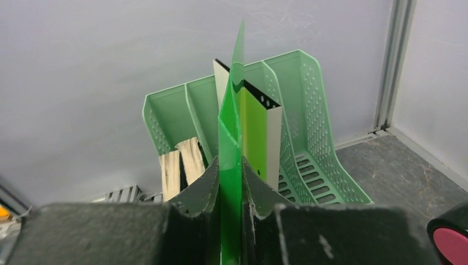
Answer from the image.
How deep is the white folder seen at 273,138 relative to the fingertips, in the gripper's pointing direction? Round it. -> Around 9 centimeters forward.
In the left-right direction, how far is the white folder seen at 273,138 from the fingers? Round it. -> Approximately 5 centimeters to the right.
